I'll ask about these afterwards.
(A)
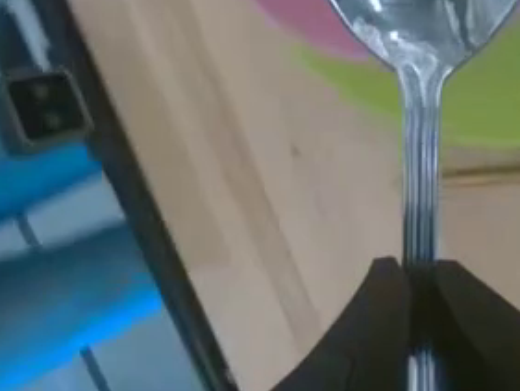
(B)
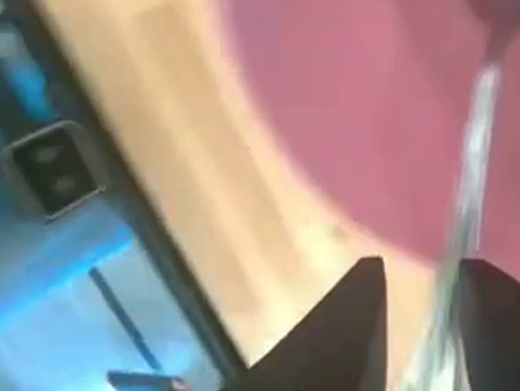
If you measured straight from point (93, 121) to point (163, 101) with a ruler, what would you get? Point (93, 121) and point (163, 101) sit about 5.3 cm from each other.
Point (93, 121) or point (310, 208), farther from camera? Between point (93, 121) and point (310, 208), the one lying at greater depth is point (93, 121).
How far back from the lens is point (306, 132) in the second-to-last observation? The photo places point (306, 132) in the second-to-last observation at a depth of 31.2 cm.
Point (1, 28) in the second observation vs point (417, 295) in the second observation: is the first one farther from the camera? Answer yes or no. yes
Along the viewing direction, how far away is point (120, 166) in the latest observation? The camera depth at point (120, 166) in the latest observation is 34.4 cm.
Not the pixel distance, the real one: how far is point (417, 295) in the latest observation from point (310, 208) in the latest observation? The direct distance between point (417, 295) in the latest observation and point (310, 208) in the latest observation works out to 6.5 cm.
